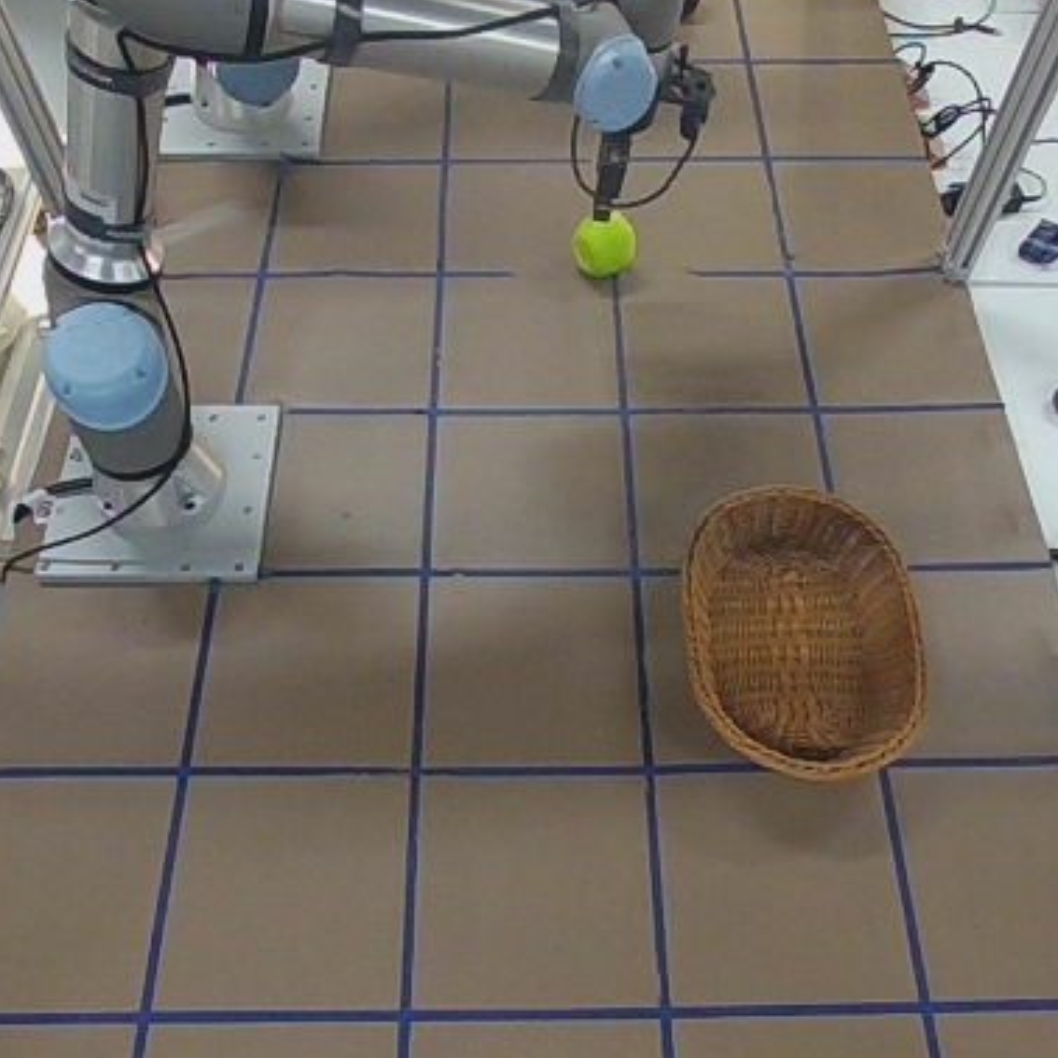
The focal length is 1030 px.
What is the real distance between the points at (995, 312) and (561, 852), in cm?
103.8
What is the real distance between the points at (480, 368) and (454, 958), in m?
0.74
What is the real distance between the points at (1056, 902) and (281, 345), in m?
1.10
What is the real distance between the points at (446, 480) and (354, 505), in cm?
11.5
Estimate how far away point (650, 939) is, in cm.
97.5
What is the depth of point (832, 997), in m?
0.95
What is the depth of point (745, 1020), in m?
0.94
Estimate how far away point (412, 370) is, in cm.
133.8
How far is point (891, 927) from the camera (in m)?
0.98
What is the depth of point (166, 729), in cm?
108.8
